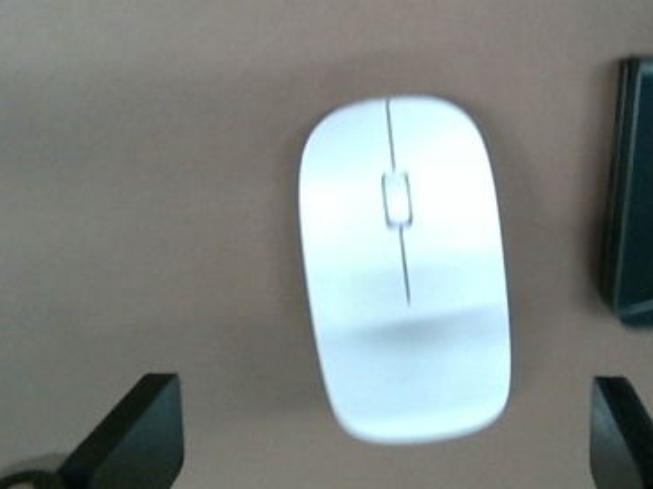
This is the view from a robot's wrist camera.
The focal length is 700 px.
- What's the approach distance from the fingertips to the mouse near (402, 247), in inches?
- 1.5 in.
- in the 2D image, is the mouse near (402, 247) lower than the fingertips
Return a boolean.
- False.
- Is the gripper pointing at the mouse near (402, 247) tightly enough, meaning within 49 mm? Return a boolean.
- True
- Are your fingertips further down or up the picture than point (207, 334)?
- Down.
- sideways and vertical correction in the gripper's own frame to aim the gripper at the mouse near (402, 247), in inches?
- 0.1 in right, 1.2 in up.
